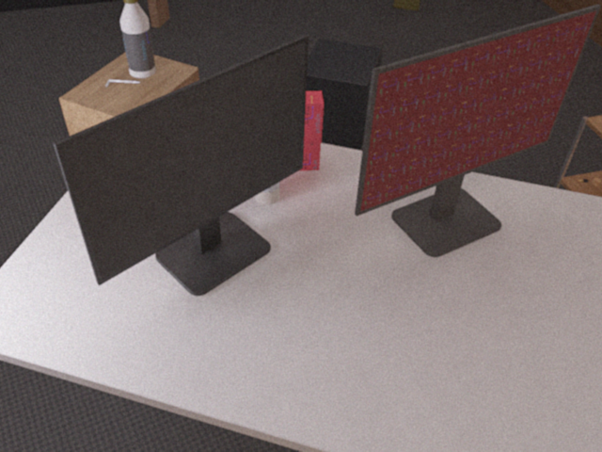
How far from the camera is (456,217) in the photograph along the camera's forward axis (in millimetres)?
1451

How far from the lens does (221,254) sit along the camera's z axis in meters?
1.342

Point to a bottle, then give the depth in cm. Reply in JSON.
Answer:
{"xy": [137, 40], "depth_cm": 134.7}

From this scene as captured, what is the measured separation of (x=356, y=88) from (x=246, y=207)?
1606 millimetres

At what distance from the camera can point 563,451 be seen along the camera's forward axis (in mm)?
1052

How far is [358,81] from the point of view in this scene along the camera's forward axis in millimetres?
2895

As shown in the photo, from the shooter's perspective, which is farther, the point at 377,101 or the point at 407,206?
the point at 407,206

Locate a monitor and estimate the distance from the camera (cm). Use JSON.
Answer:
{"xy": [464, 123], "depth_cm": 124.0}

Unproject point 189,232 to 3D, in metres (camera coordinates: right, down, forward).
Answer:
(-0.231, 0.013, 1.255)

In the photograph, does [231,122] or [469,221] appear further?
[469,221]

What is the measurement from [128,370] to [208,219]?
1.125 ft

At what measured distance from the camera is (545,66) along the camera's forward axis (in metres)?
1.256

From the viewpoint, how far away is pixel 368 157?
3.787 ft

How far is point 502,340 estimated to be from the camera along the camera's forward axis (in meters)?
1.214

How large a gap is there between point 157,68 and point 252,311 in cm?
63.3

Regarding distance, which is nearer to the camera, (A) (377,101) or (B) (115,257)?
(A) (377,101)

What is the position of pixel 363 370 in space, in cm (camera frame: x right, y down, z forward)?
(11.8, 27.3, 115.4)

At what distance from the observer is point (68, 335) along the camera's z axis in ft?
3.896

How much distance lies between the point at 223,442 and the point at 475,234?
3.672ft
